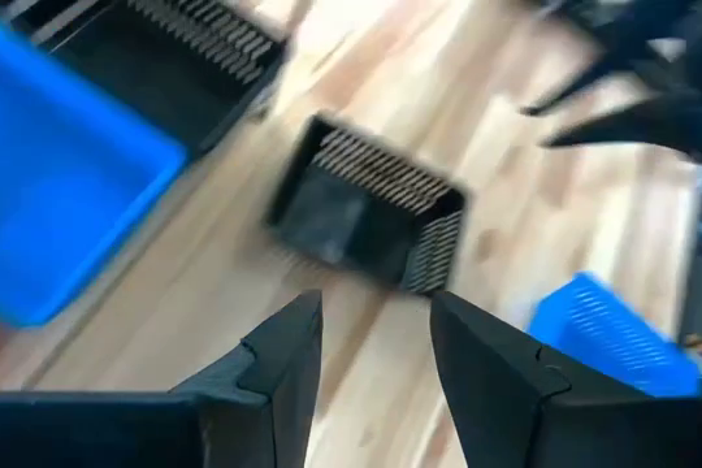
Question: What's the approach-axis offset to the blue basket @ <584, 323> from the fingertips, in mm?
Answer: Approximately 274 millimeters

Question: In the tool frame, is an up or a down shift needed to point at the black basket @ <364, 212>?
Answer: Down

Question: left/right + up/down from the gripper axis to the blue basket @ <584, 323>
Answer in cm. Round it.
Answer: 23 centimeters right, 17 centimeters down

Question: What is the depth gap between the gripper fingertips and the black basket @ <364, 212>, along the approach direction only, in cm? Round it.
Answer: Approximately 29 centimeters

